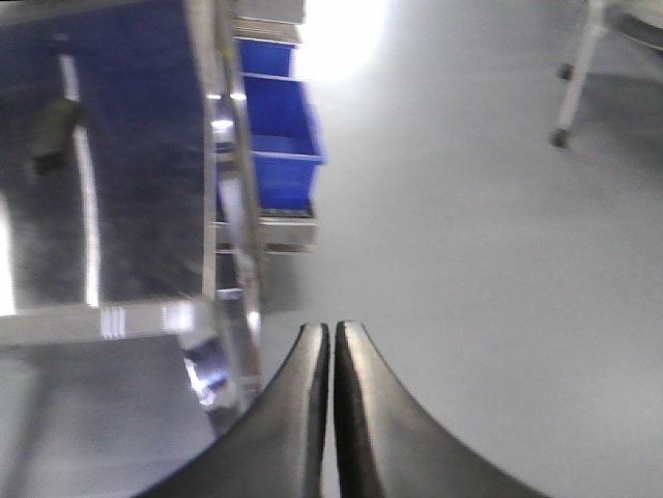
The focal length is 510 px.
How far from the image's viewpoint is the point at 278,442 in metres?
0.07

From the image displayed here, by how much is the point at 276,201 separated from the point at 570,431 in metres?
0.85

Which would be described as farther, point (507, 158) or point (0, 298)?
point (507, 158)

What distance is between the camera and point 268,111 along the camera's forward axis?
1416 mm

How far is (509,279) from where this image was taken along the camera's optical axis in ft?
4.74

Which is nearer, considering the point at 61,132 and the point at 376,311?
the point at 61,132

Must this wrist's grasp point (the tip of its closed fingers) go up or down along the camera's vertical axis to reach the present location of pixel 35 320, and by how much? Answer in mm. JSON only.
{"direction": "down", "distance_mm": 34}

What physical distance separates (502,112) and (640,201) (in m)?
0.59

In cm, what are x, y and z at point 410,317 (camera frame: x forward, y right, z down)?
(134.5, 20.7, 22.4)

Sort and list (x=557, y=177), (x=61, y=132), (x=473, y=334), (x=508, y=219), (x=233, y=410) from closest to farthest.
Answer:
(x=61, y=132)
(x=233, y=410)
(x=473, y=334)
(x=508, y=219)
(x=557, y=177)

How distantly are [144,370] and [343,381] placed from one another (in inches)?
49.07

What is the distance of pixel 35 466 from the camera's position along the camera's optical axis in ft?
3.47

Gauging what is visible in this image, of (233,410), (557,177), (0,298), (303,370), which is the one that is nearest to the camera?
(303,370)

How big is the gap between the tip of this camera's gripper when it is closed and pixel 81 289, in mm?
337

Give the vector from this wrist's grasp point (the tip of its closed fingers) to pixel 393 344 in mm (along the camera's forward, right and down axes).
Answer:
(1166, 154, 251)

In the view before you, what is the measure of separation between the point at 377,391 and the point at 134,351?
129.2 cm

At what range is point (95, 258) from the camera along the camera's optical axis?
42.1 centimetres

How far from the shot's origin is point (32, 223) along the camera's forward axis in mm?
445

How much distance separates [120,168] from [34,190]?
0.08 meters

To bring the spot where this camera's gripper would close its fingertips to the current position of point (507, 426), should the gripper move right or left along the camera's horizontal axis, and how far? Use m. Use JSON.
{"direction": "right", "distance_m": 0.392}

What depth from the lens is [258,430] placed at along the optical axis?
0.07 metres

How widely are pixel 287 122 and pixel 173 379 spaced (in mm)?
729

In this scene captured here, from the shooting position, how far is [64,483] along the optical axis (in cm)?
103.9

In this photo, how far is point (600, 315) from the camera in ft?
4.50

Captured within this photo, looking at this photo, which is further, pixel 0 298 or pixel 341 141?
pixel 341 141

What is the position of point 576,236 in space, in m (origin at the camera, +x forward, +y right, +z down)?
(1.573, 0.745, 0.010)

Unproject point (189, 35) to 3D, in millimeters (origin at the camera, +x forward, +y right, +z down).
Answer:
(707, -195, -270)
